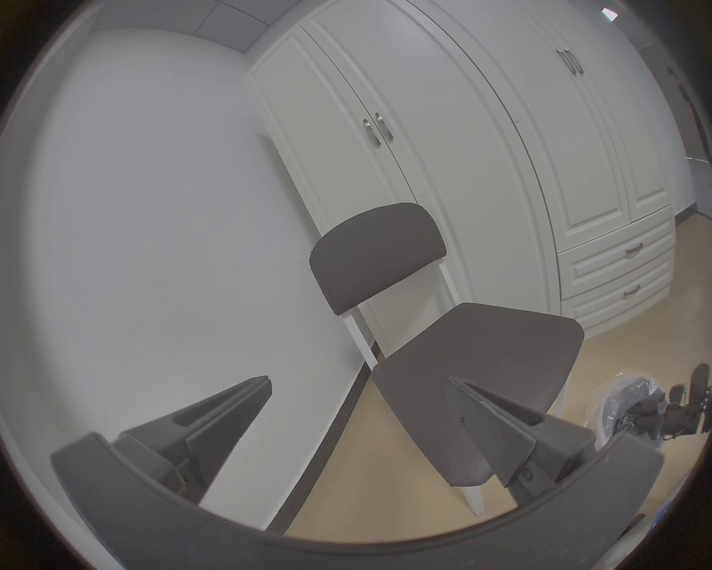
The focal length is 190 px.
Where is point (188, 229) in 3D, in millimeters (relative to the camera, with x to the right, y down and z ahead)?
(-563, -188, 510)

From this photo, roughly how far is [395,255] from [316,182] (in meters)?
0.451

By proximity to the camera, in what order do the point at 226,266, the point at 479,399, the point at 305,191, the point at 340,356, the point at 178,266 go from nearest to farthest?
1. the point at 479,399
2. the point at 178,266
3. the point at 226,266
4. the point at 305,191
5. the point at 340,356

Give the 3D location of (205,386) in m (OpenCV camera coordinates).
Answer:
(-0.433, 0.294, 0.427)

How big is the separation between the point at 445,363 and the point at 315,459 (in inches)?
27.16

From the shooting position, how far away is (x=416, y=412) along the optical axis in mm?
295

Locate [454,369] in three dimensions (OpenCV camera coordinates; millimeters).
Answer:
(200, 169, 340)

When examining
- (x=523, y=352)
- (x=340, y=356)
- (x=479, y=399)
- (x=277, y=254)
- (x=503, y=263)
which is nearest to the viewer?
(x=479, y=399)

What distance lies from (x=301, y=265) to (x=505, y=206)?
87.7 cm

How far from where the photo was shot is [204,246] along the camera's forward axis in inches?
21.59

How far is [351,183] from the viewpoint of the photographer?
63.9 centimetres

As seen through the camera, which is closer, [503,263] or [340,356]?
[503,263]

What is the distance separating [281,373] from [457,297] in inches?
26.85

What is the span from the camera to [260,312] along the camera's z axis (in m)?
0.672

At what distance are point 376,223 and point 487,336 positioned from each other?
0.385 m

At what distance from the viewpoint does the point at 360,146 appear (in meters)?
0.572

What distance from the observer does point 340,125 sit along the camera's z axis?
0.560 m

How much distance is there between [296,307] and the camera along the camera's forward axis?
82.5 centimetres

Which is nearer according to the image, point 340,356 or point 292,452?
point 292,452

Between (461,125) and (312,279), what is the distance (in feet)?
2.883

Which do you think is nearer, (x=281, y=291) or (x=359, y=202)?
(x=359, y=202)

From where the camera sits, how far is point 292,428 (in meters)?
0.599

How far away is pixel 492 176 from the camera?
1.504 ft
